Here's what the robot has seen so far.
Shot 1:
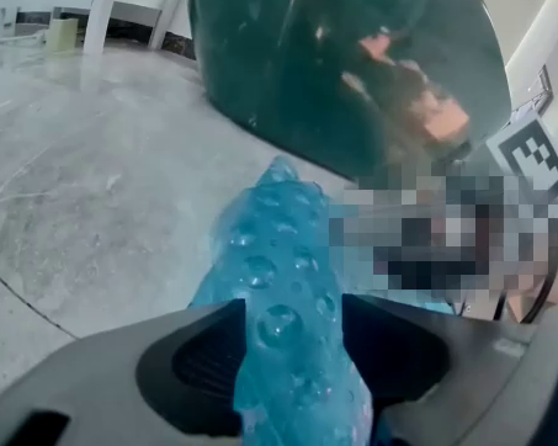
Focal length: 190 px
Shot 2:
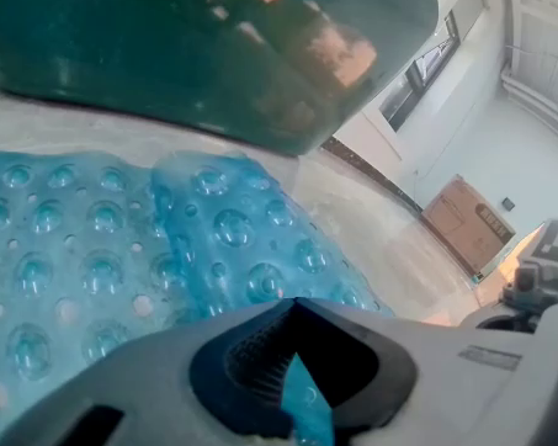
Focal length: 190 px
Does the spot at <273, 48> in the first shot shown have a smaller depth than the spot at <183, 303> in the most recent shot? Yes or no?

no

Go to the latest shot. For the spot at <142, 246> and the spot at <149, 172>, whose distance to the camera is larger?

the spot at <149, 172>

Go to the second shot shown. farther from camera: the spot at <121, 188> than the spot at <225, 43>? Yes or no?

no

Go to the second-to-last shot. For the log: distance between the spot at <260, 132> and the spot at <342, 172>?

9.7 in

